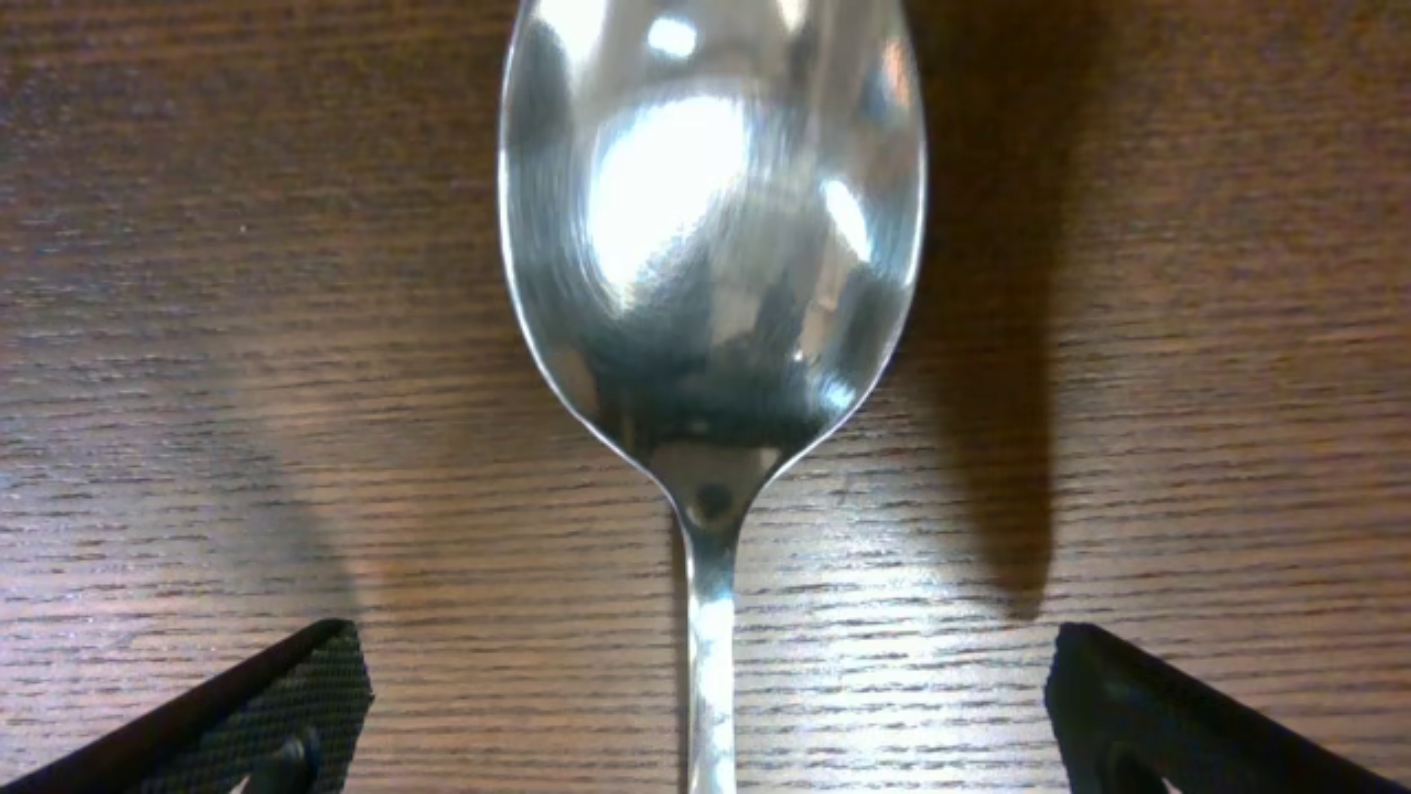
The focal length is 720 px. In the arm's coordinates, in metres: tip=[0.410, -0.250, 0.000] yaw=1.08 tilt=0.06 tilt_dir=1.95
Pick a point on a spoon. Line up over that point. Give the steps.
Spoon: pixel (713, 135)
Going straight down, the gripper lands at: (696, 639)
Gap right in the picture ≈ 0.002 m
Gap up in the picture ≈ 0.064 m
Picture right, in the arm's axes = (cos(yaw), sin(yaw)) = (cos(1.08), sin(1.08)) = (0.471, 0.882)
Picture up, in the arm's axes = (-sin(yaw), cos(yaw)) = (-0.882, 0.471)
Move = gap right * picture right + gap up * picture up = 0.002 * (0.471, 0.882) + 0.064 * (-0.882, 0.471) = (-0.056, 0.032) m
New position = tip + move = (0.410, -0.250) + (-0.056, 0.032) = (0.354, -0.218) m
Distance to move = sqrt((-0.056)^2 + 0.032^2) = 0.064 m
Lined up before the move (within 0.02 m)? 0.064 >= 0.02, so no
